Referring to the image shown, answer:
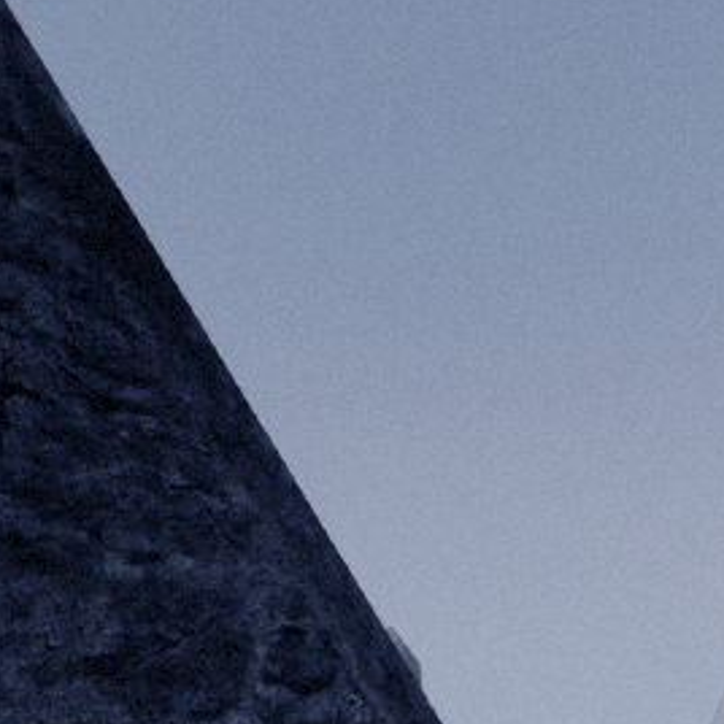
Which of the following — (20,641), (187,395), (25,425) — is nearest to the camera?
(20,641)

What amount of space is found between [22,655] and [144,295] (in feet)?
3.65

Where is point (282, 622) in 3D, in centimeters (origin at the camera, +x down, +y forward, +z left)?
(77, 269, 23)

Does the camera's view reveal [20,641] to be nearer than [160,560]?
Yes

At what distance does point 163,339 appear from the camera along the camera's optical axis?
276cm

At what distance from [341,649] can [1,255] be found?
5.16ft

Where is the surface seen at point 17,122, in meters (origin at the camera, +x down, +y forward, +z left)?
(-0.74, 2.66, 1.04)

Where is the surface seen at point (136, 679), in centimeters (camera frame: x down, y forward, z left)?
(79, 228, 56)

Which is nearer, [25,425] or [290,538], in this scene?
[25,425]

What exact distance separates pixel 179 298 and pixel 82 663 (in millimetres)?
1228

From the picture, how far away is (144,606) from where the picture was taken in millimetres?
2375

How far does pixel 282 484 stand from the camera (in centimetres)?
298

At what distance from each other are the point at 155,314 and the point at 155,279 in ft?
0.58

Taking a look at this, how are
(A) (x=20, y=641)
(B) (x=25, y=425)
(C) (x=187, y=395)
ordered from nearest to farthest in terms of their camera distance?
1. (A) (x=20, y=641)
2. (B) (x=25, y=425)
3. (C) (x=187, y=395)

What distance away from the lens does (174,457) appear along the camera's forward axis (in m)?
2.62

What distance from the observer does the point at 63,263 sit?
8.49ft

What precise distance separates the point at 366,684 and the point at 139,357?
1.26m

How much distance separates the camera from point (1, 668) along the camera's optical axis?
2.06 meters

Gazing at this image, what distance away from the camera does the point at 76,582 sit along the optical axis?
226 centimetres

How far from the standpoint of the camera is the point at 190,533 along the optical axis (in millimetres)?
2565

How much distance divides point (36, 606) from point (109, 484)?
1.23 feet

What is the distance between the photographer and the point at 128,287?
273 centimetres
